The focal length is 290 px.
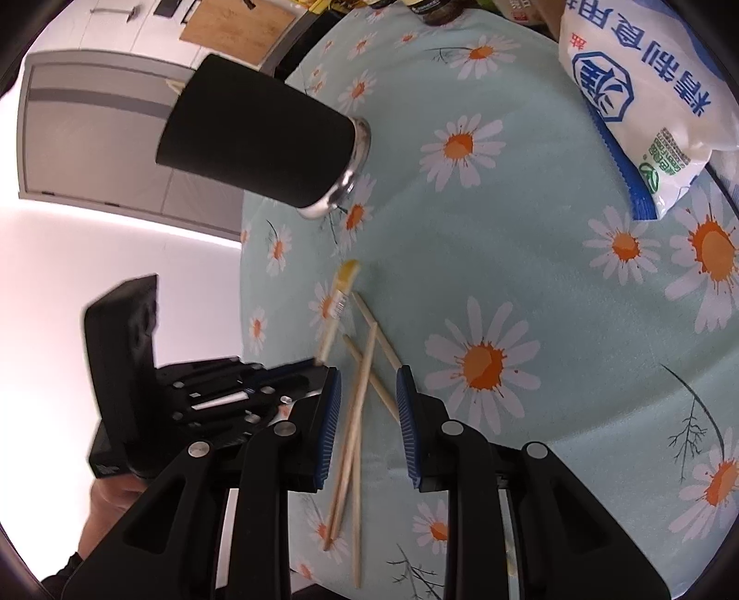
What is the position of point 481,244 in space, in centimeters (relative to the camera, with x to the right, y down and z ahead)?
(6.0, -3.3, 13.8)

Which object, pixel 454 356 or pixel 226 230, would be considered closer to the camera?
pixel 454 356

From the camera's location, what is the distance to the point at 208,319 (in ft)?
4.546

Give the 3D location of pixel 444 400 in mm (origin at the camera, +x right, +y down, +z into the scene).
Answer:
(42, 50, 142)

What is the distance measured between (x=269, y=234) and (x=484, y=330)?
11.90 inches

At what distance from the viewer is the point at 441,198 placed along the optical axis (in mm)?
160

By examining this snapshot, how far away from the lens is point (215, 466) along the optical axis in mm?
64

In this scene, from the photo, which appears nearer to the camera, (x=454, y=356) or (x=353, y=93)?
(x=454, y=356)

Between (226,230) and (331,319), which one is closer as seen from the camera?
(331,319)

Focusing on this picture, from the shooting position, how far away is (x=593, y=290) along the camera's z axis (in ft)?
0.307

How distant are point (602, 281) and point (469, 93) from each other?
0.501ft

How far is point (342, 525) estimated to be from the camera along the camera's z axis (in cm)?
18.2

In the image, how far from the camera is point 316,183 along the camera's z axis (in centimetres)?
22.6

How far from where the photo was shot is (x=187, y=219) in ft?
4.409

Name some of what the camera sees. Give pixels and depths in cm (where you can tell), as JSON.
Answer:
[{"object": "salt bag", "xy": [637, 102]}, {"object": "brush", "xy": [340, 300], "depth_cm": 21.0}, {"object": "cup", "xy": [258, 133], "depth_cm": 17.0}, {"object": "chopsticks", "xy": [355, 416], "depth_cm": 18.1}]

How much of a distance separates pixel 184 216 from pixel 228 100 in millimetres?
1547

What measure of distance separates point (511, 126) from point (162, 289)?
1.619 meters

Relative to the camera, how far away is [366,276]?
20.0cm
